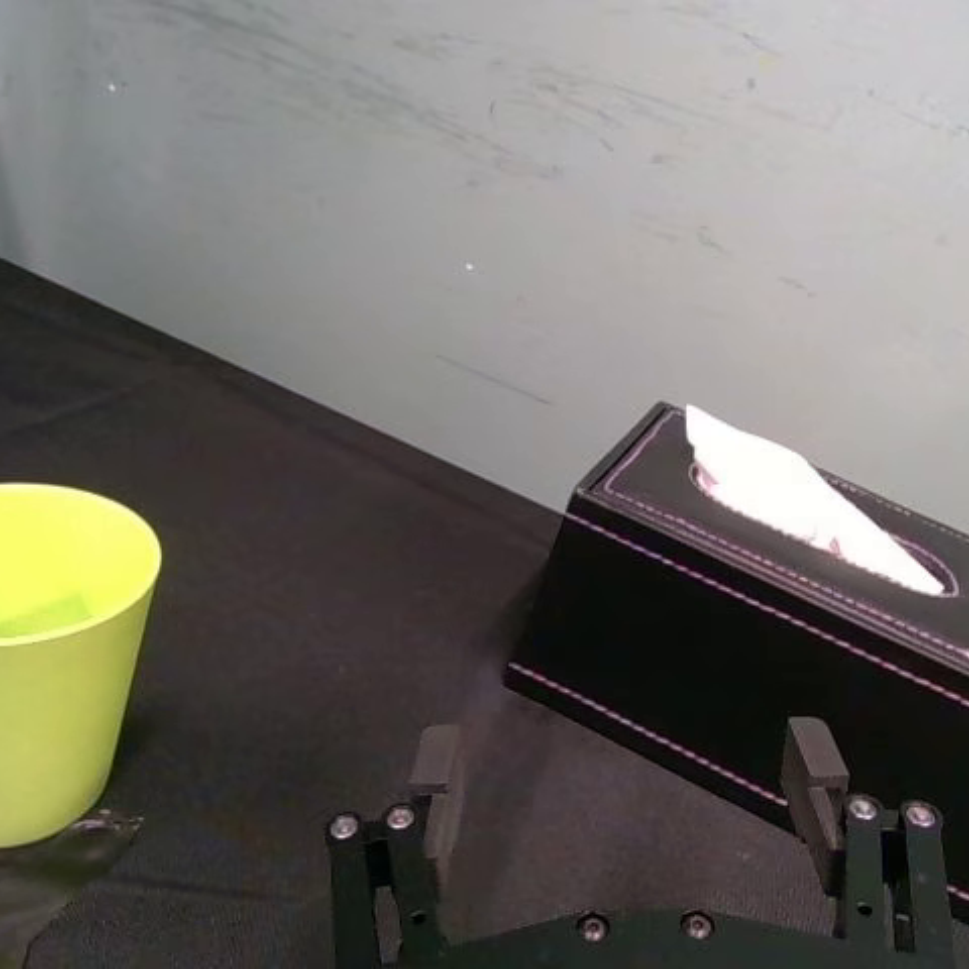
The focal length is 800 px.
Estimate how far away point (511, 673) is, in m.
0.320
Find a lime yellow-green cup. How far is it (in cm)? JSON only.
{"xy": [19, 655], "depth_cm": 16.9}
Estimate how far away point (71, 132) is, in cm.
78.1
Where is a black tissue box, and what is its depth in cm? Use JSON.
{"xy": [869, 647], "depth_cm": 26.2}
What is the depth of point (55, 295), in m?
0.494
